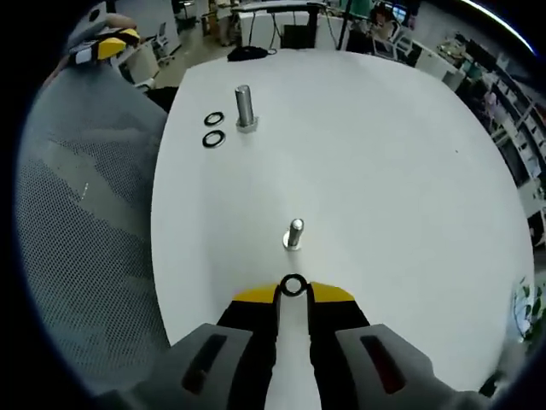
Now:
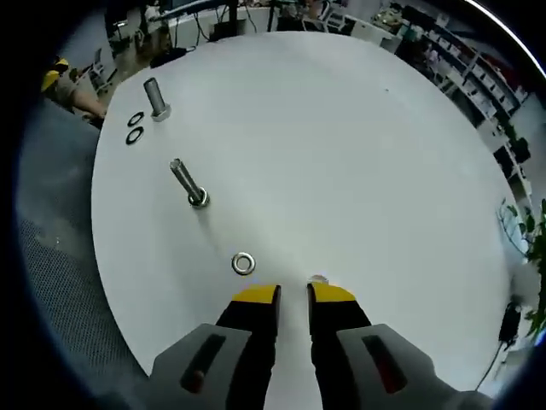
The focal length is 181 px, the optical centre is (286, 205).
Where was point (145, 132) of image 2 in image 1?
[226, 140]
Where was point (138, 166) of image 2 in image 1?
[217, 178]
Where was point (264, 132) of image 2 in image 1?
[351, 183]
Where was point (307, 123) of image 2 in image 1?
[388, 181]
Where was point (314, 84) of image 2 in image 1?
[396, 133]
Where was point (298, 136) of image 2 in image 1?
[379, 194]
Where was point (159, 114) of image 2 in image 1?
[245, 126]
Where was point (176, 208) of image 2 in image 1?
[259, 239]
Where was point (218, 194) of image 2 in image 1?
[305, 237]
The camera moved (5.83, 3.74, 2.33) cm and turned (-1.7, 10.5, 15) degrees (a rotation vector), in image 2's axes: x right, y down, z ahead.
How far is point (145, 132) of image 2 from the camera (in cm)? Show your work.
Match in image 1: (226, 140)
Lens distortion: too large to triangulate
Estimated depth ≈ 19.1 cm
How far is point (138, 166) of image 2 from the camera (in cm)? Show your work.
Match in image 1: (217, 178)
Lens distortion: too large to triangulate
Estimated depth ≈ 16.9 cm
